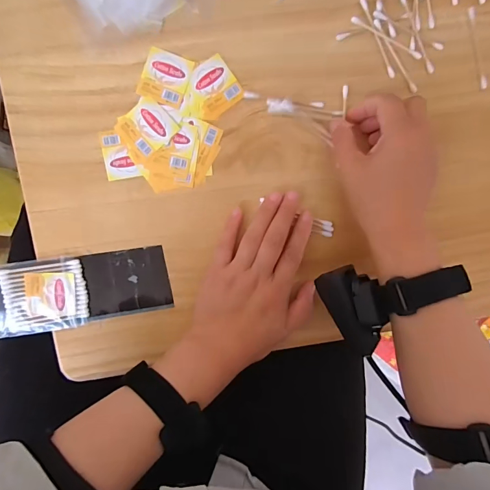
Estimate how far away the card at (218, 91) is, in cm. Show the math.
Edge pixels: (186, 105), (233, 73)
Actual size ≈ 5.0 cm
Size in the image = √((233 - 186)² + (105 - 73)²) = 57 px
Focal length ≈ 360 px
Depth = focal length × actual size / size in the image = 360 × 5.0 / 57 = 31.6 cm
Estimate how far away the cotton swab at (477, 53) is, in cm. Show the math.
Edge pixels: (470, 7), (484, 89)
Actual size ≈ 7.6 cm
Size in the image = √((484 - 470)² + (89 - 7)²) = 83 px
Depth = focal length × actual size / size in the image = 360 × 7.6 / 83 = 33.0 cm
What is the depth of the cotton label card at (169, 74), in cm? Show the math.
Edge pixels: (174, 53), (157, 102)
Actual size ≈ 4.4 cm
Size in the image = √((174 - 157)² + (102 - 53)²) = 52 px
Depth = focal length × actual size / size in the image = 360 × 4.4 / 52 = 30.5 cm
